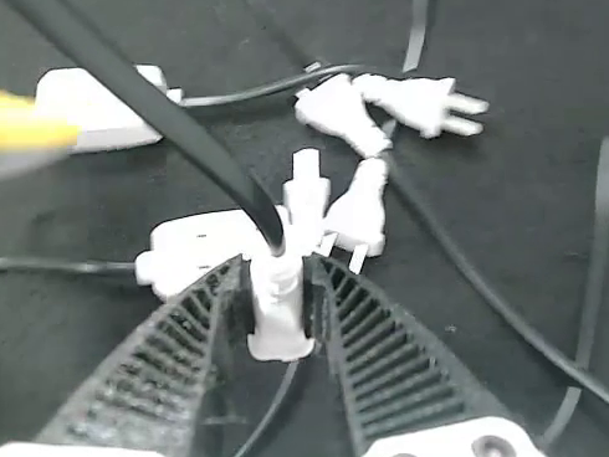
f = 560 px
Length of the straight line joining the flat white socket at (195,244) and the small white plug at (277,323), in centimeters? The distance is about 8.6 cm.
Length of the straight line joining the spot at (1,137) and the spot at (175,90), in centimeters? The distance is about 11.9 cm.
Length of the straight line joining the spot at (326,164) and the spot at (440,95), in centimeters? The distance is about 5.4 cm.
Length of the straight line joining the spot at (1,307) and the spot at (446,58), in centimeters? The distance is about 21.1 cm.
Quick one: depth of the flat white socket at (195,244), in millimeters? Approximately 203 mm.
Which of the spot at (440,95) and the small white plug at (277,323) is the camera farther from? It would be the spot at (440,95).
